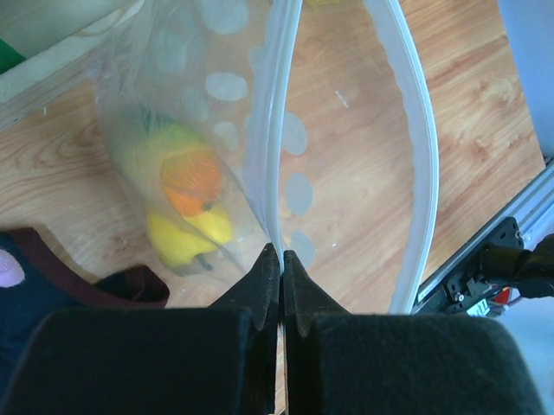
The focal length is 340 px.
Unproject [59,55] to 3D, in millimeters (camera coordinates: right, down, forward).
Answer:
(-172, -119, 257)

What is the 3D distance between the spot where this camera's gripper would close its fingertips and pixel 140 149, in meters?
0.202

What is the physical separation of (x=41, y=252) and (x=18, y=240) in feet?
0.063

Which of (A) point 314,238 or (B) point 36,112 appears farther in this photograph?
(A) point 314,238

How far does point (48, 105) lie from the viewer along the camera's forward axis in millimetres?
297

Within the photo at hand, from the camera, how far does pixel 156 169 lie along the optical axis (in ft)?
0.928

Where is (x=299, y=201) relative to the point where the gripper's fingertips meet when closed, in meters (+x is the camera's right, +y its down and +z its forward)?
(0.021, -0.029, 0.262)

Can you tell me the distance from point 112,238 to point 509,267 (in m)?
0.538

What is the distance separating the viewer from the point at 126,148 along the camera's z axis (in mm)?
302

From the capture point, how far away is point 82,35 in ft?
0.864

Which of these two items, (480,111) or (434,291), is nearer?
(434,291)

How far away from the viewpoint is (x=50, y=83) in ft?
0.880

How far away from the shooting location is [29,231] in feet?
0.932

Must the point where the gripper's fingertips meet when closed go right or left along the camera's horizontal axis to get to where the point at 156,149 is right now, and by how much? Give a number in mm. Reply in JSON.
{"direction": "left", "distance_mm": 106}

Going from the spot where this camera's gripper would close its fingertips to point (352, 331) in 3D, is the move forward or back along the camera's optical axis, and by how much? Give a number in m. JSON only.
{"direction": "back", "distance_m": 0.116}

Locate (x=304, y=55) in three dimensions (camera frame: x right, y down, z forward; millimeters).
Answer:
(26, -187, 407)

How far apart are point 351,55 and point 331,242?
9.62 inches

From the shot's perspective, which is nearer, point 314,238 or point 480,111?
point 314,238

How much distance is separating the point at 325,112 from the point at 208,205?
22.1 centimetres

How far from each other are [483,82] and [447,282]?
13.19 inches

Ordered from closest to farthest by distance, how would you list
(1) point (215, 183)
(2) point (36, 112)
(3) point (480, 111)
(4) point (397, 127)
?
(1) point (215, 183)
(2) point (36, 112)
(4) point (397, 127)
(3) point (480, 111)

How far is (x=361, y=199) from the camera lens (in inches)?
17.79

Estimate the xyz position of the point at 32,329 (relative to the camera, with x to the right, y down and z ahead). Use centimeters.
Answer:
(-20.9, 10.0, 28.0)

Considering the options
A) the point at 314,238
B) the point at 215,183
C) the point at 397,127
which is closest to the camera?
the point at 215,183

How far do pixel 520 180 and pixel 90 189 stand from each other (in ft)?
2.238

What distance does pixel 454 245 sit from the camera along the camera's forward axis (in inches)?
21.10

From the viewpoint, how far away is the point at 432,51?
0.501 meters
